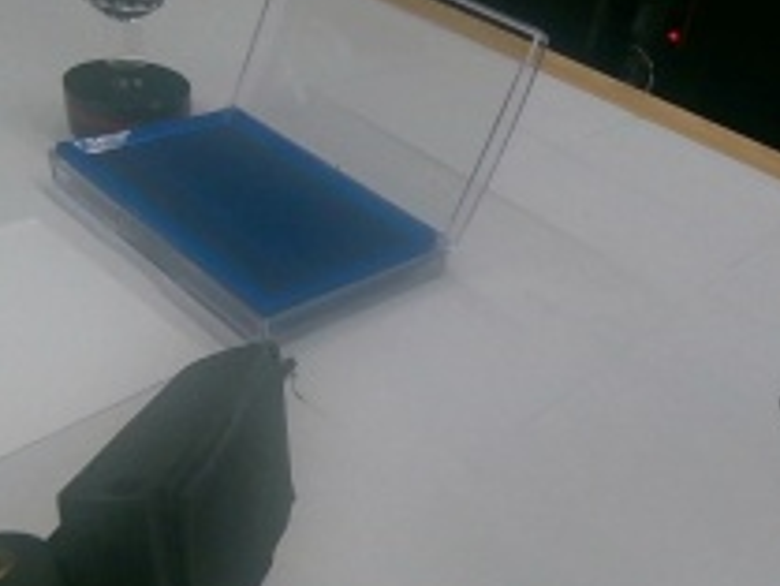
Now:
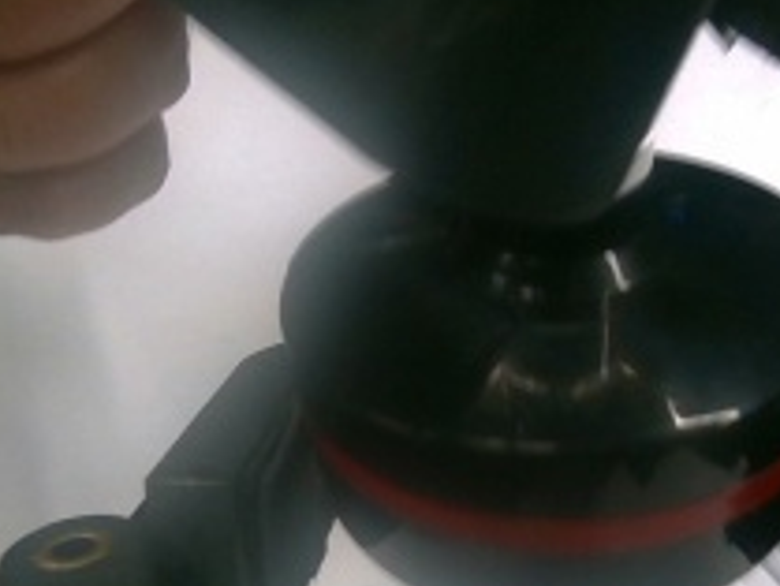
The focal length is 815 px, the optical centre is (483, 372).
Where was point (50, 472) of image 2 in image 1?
out of view
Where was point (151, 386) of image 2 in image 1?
out of view
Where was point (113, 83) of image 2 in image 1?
out of view
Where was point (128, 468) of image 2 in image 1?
out of view
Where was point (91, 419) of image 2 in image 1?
out of view
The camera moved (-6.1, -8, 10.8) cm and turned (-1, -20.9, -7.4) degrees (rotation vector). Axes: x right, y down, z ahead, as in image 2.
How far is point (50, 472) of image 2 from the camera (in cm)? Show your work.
In image 1: out of view, so can't triangulate
Estimated depth ≈ 20.0 cm
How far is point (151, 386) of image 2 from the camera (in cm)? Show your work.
In image 1: out of view, so can't triangulate
Estimated depth ≈ 22.4 cm
